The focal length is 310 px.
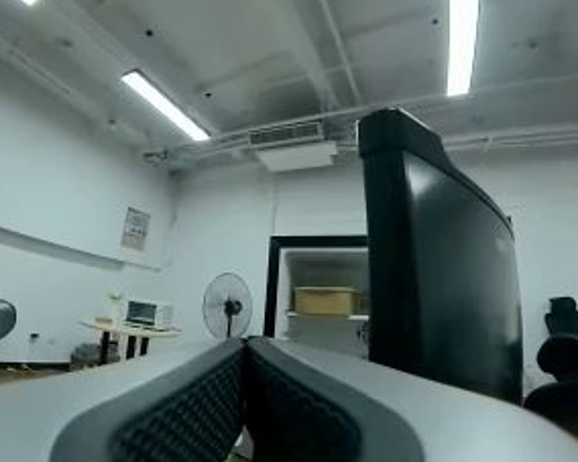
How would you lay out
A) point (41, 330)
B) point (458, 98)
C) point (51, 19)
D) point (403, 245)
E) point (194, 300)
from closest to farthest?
point (403, 245) → point (51, 19) → point (41, 330) → point (458, 98) → point (194, 300)

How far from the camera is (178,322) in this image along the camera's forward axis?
157.18 inches

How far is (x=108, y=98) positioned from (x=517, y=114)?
4650 millimetres

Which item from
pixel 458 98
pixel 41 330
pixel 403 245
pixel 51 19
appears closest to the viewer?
pixel 403 245

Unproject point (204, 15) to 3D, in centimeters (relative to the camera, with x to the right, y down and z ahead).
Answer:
(-69.8, -186.3, 220.4)

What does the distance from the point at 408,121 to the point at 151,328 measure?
297.0 centimetres

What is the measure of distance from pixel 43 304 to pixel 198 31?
3.26 m

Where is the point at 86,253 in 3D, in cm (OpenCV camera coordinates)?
(-237.7, 31.8, 319.1)

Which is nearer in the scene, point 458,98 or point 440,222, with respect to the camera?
point 440,222

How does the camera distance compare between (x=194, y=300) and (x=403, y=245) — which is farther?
(x=194, y=300)

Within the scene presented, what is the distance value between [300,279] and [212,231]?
3718 mm

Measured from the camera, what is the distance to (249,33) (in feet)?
7.99

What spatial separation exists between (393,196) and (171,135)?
406.6cm

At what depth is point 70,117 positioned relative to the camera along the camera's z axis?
2815 millimetres

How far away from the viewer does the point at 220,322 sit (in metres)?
3.37

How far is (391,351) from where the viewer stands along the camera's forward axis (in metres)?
0.17

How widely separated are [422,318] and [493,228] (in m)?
0.18

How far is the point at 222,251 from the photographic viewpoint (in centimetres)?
404.5

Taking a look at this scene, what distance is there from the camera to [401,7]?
2.26 m

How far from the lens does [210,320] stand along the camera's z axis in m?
3.39

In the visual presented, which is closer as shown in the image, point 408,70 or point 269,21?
point 269,21

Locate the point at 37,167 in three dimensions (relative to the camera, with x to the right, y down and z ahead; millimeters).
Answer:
(-2619, -606, 2546)

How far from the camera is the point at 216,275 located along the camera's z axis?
4.00m
